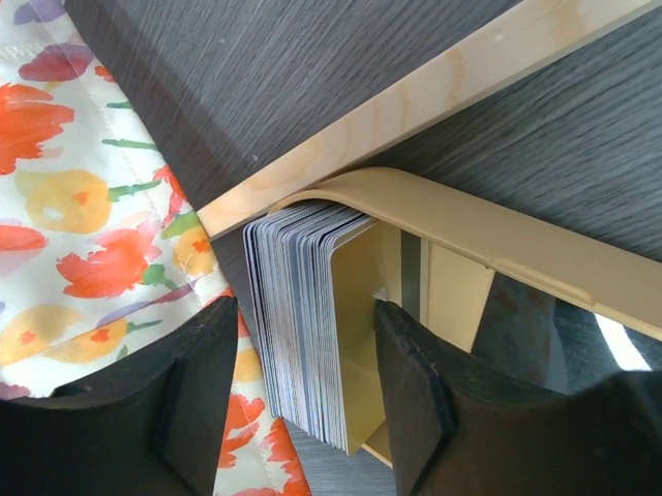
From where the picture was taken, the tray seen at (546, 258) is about 12.5 centimetres away.
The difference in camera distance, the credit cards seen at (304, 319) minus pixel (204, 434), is 5.3 centimetres.
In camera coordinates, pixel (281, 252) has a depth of 14.5 centimetres.
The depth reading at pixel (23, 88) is 17.8 centimetres.
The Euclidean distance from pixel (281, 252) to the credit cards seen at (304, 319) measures 2.4 centimetres.
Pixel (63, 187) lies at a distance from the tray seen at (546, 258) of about 17.8 centimetres.
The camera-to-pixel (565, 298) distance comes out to 11.5 centimetres.
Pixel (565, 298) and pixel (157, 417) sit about 9.9 centimetres from each other.
